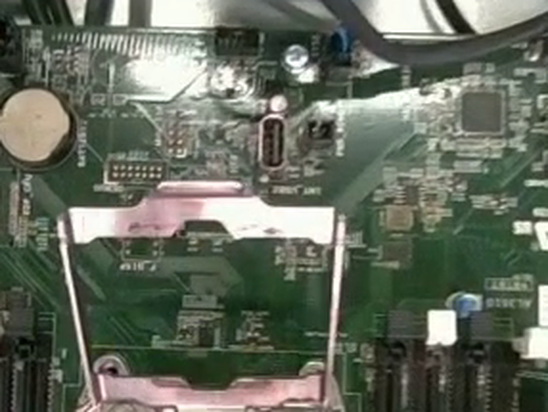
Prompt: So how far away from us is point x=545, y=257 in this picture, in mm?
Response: Close to 210 mm.

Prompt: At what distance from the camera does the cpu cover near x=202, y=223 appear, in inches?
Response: The cpu cover near x=202, y=223 sits about 8.0 in away.

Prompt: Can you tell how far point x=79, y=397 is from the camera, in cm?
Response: The camera is 19.8 cm from point x=79, y=397.

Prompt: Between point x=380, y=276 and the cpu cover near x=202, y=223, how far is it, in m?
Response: Around 0.050 m.

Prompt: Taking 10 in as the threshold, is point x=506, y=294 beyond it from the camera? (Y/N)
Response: N.

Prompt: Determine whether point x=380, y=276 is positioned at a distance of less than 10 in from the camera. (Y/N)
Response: Y.

